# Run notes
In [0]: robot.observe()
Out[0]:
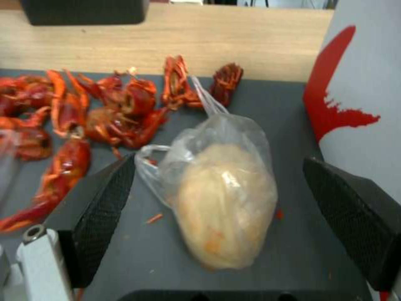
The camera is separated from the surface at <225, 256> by 0.148 m.
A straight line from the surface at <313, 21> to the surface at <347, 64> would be 0.325 m long.
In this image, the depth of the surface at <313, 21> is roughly 0.424 m.
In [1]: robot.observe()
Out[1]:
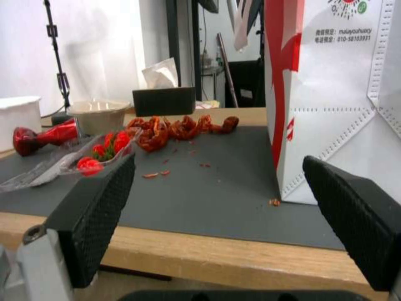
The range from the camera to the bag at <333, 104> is 0.239 m.
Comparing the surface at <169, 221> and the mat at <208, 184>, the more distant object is the mat at <208, 184>.
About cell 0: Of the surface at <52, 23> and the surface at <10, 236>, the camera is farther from the surface at <52, 23>.
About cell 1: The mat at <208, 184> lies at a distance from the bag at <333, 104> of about 0.196 m.
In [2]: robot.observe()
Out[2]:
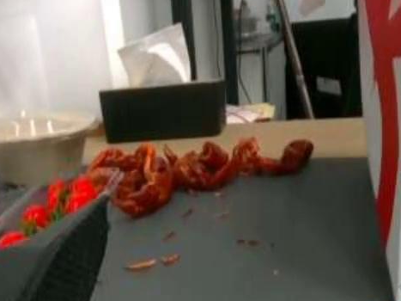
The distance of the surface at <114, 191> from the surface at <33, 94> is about 0.571 m.
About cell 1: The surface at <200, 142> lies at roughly 0.506 m from the camera.
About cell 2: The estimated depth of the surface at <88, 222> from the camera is 0.110 m.
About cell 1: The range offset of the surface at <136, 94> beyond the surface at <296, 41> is 0.540 m.
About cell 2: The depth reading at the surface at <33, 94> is 0.985 m.
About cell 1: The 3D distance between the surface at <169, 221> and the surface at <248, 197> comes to 0.118 m.
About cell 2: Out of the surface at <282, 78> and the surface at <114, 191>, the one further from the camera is the surface at <282, 78>.
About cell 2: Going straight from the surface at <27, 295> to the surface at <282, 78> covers 2.843 m.
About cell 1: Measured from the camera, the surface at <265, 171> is 0.361 m away.
